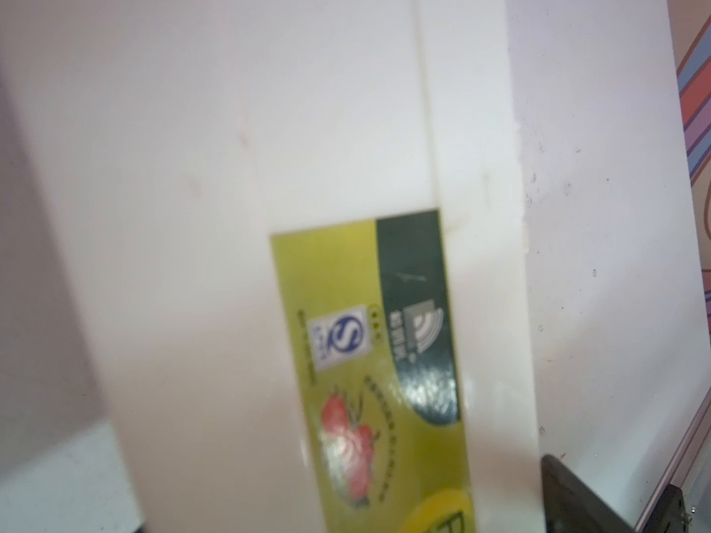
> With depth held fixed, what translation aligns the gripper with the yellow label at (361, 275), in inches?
left by 0.1, up by 2.5
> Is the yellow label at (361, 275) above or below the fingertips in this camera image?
above
